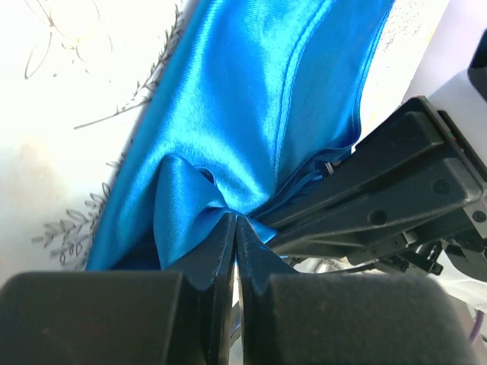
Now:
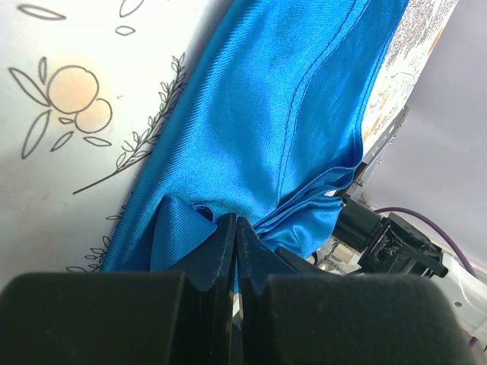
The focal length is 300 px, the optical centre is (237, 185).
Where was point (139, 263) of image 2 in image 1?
[139, 218]
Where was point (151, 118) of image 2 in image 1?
[151, 63]
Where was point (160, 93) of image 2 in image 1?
[159, 37]
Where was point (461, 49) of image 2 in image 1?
[456, 44]
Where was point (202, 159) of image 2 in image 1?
[201, 116]
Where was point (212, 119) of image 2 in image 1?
[210, 73]
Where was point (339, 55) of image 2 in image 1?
[334, 32]
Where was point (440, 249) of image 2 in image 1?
hidden
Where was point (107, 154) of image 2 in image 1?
[108, 92]
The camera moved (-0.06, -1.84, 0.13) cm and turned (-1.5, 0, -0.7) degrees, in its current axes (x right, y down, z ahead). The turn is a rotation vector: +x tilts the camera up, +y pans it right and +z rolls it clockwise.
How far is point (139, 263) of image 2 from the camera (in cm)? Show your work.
Match in image 1: (139, 218)
Lens distortion: small
With the camera's turn undone = (139, 218) rotated by (1.5, 0, 0.7) degrees = (139, 209)
Parallax in y = 209 − 263 = -54 px
Pixels from centre = 209 − 185 = 24 px
Depth = (focal length × move down − pixels from centre × move ahead) / parallax = (300 × (-1.84) − 24 × 0.13) / (-54) = (-552 − 3.12) / (-54) = -555.12 / (-54) = 10.3 cm
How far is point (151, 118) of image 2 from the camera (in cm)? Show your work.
Match in image 1: (151, 63)
Lens distortion: small
With the camera's turn undone = (151, 63) rotated by (1.5, 0, 0.7) degrees = (152, 53)
Parallax in y = 53 − 118 = -65 px
Pixels from centre = 53 − 185 = -132 px
Depth = (focal length × move down − pixels from centre × move ahead) / parallax = (300 × (-1.84) − (-132) × 0.13) / (-65) = (-552 − (-17.16)) / (-65) = -534.84 / (-65) = 8.2 cm
